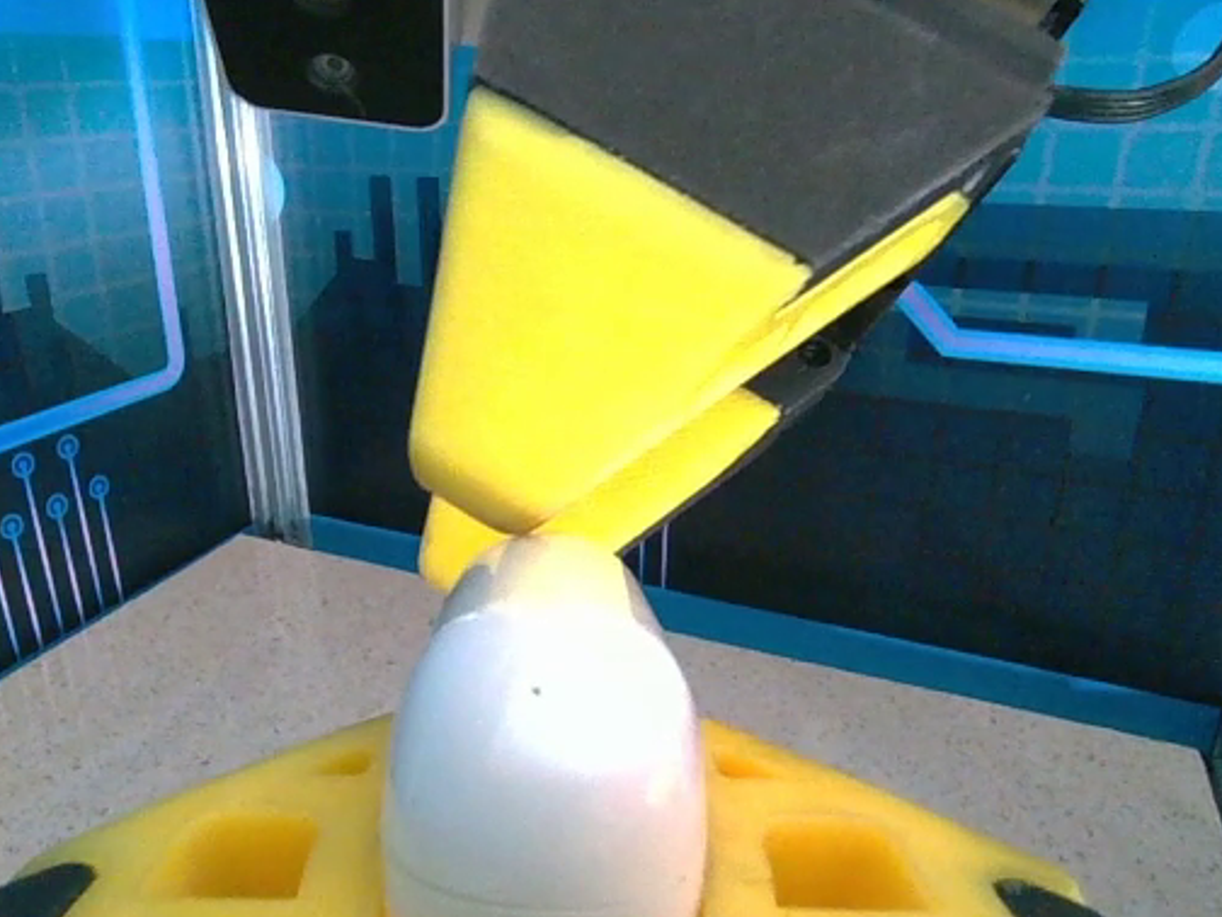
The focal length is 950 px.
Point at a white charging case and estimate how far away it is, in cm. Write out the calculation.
Location: (539, 748)
Edges: (389, 773), (704, 773)
Apparent size = 704 − 389 = 315 px
Actual size ≈ 2.1 cm
Depth = focal length × actual size ÷ apparent size = 950 × 2.1 ÷ 315 = 6.3 cm
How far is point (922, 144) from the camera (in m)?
0.085
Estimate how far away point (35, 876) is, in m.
0.062
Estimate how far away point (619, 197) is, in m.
0.081
